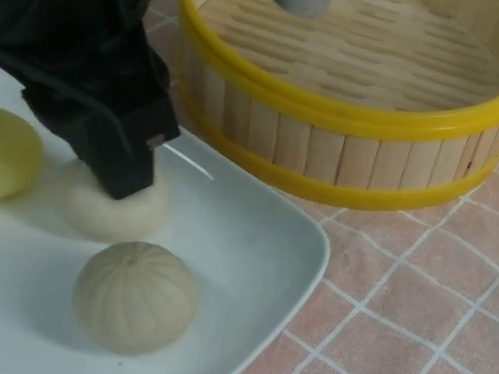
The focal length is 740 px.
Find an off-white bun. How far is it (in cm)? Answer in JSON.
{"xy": [109, 220], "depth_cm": 36.5}
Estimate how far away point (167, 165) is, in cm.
42.0
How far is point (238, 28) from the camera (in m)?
0.477
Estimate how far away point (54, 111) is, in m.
0.296
